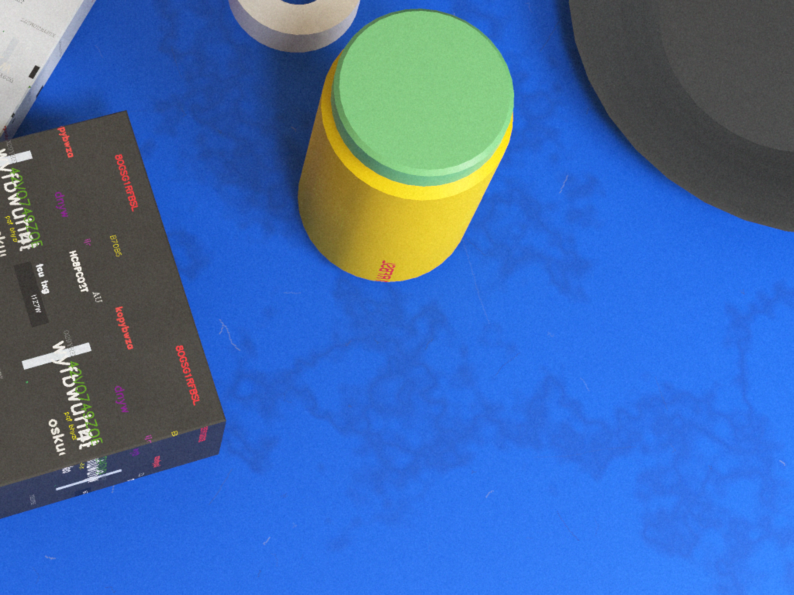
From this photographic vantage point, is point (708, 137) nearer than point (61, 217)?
No

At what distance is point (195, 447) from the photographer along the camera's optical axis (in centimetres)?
83.9

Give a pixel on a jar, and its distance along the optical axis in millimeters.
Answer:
(405,143), 784 millimeters

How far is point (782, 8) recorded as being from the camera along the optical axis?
3.176 ft

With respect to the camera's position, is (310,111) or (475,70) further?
(310,111)

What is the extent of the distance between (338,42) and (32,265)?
197 mm

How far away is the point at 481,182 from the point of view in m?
0.81

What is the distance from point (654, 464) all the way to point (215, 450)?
19.5cm

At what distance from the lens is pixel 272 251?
89.9 centimetres

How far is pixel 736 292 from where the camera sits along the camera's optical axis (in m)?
0.92

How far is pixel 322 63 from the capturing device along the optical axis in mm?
931

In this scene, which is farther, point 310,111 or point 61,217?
point 310,111

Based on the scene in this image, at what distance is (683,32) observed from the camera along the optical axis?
95.7 cm

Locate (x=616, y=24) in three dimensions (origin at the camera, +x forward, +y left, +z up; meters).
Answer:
(0.943, -0.103, 0.128)

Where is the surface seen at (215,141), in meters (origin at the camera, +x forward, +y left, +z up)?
(0.912, 0.082, 0.071)

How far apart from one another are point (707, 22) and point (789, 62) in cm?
4.3

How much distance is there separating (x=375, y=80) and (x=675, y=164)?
0.613 ft

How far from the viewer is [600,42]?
0.93 metres
